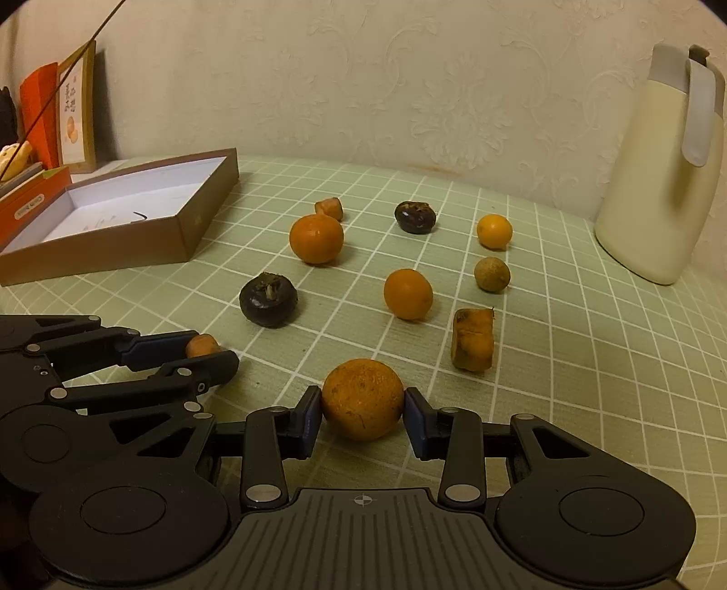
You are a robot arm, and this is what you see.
Q: Determine the additional camera distance of the spot at (x=313, y=71) over the spot at (x=412, y=45).
A: 6.4 cm
Q: what depth is the spot at (x=493, y=111) at
A: 36.3 cm
Q: Which object lies further away from the lens, the spot at (x=468, y=56) or the spot at (x=145, y=173)?
A: The spot at (x=145, y=173)
Q: From where this photo was taken, how far away is the spot at (x=472, y=42)?
A: 31.0 cm
Q: Camera distance of the spot at (x=251, y=188)?
A: 39.9 cm
